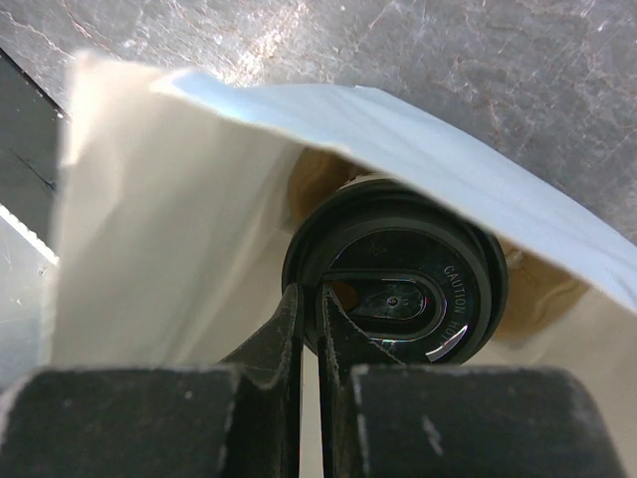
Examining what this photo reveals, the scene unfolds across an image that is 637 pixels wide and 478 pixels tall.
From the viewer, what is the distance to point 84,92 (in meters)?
0.31

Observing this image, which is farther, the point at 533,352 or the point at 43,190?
the point at 43,190

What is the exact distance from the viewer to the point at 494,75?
0.27 meters

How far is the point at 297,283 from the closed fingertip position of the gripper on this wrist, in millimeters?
7

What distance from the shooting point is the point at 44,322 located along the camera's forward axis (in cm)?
39.7

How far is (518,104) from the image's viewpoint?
0.27 meters

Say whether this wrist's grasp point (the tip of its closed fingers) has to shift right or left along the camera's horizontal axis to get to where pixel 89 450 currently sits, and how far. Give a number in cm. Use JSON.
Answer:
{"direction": "left", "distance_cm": 1.6}

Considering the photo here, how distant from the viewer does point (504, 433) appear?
31 millimetres

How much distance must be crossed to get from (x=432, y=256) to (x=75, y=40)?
326mm

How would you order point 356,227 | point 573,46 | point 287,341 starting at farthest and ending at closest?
point 573,46 > point 356,227 > point 287,341

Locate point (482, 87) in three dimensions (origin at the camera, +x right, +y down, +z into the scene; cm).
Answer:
(11.5, -10.6, 26.9)

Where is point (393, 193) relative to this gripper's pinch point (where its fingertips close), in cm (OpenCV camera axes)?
(3.2, -3.9, 0.2)

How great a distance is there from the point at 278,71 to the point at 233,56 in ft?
0.12

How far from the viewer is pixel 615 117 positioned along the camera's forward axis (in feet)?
0.86

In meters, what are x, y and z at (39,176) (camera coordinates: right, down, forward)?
(-0.251, -0.057, 0.349)

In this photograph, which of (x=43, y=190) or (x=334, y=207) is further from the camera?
(x=43, y=190)

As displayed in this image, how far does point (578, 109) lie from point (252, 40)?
0.23 meters

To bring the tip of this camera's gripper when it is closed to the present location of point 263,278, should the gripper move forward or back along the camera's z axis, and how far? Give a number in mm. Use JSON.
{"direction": "forward", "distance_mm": 193}

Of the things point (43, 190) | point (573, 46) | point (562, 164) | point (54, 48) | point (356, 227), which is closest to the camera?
point (356, 227)

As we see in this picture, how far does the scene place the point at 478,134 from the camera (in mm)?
280

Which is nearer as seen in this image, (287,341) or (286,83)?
(287,341)

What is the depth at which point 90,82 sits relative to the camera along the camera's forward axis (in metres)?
0.30

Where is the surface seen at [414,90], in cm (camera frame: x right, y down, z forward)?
(7.0, -10.7, 27.7)

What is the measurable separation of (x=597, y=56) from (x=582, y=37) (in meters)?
0.02

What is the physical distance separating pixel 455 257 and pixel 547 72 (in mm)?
196

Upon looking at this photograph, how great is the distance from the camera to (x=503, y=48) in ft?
0.85

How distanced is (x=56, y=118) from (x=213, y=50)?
15.4cm
